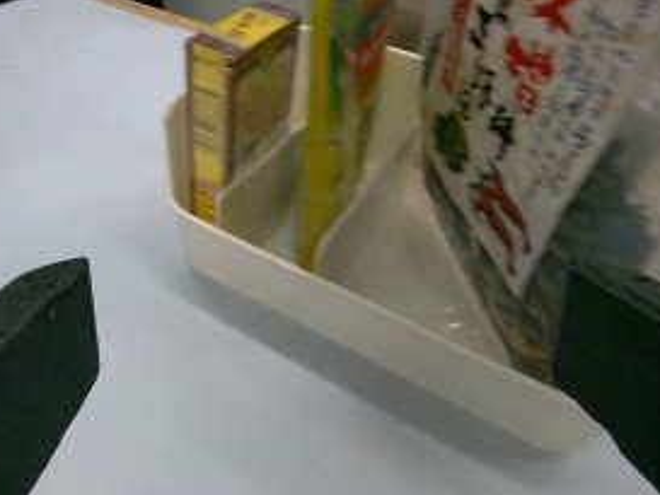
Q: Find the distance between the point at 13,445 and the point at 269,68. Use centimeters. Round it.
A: 20 centimeters.
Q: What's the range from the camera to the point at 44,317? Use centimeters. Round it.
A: 7 centimeters.
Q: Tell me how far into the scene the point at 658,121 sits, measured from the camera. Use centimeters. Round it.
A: 14 centimeters.
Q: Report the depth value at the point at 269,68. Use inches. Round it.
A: 9 inches.
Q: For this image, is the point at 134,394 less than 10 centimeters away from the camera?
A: No.
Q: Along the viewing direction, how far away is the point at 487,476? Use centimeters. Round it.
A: 23 centimeters.
